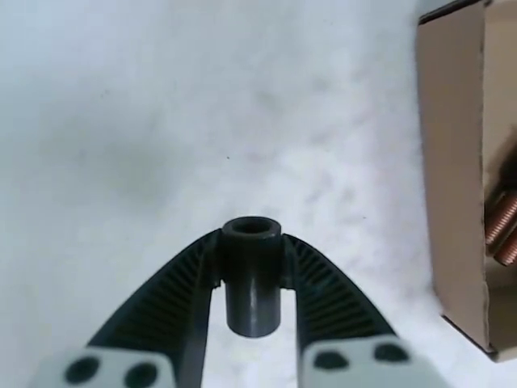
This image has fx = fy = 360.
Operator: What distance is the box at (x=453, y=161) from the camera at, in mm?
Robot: 162
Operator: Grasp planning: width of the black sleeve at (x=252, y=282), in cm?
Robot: 2.2
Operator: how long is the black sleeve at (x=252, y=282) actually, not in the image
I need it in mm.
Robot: 42
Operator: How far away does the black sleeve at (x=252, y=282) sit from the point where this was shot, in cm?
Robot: 12.1
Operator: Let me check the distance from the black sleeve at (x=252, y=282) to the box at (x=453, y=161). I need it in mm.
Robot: 106
